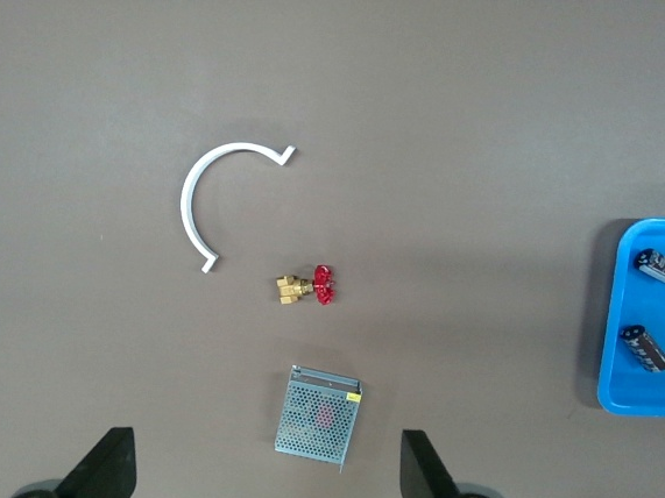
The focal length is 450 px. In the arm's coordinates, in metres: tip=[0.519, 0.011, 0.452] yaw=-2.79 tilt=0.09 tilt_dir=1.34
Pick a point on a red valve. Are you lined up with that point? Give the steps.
Red valve: at (324, 282)
Where the gripper would land: (305, 275)
Gap right in the picture: about 0.025 m
Gap up in the picture: about -0.004 m
Picture right, in the arm's axes = (cos(yaw), sin(yaw)) = (cos(-2.79), sin(-2.79)) = (-0.939, -0.344)
Picture up, in the arm's axes = (-sin(yaw), cos(yaw)) = (0.344, -0.939)
Move = gap right * picture right + gap up * picture up = 0.025 * (-0.939, -0.344) + (-0.004) * (0.344, -0.939) = (-0.025, -0.005) m
Goal = tip + move = (0.519, 0.011) + (-0.025, -0.005) = (0.494, 0.006) m
Distance to move = sqrt((-0.025)^2 + (-0.005)^2) = 0.025 m
Lined up (within 0.02 m)? 0.025 >= 0.02, so no
